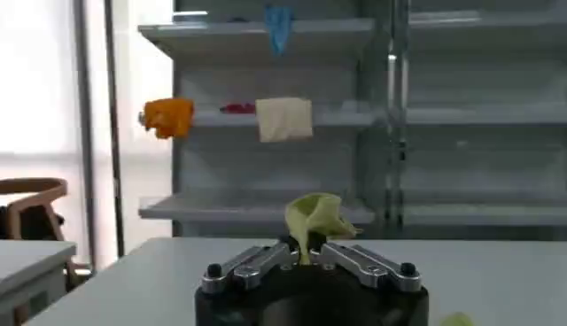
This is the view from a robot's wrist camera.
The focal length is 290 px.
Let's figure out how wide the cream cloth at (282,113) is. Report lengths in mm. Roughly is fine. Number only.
196
